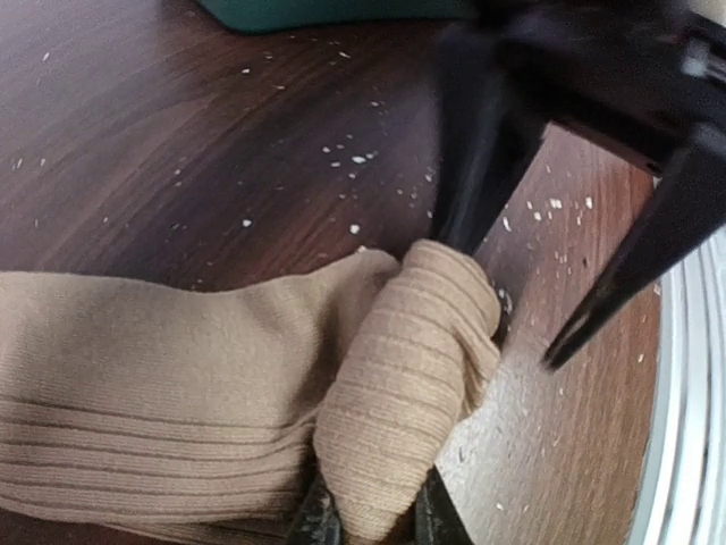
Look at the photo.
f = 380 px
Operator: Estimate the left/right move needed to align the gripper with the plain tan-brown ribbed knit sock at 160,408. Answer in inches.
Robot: Left by 2.4 inches
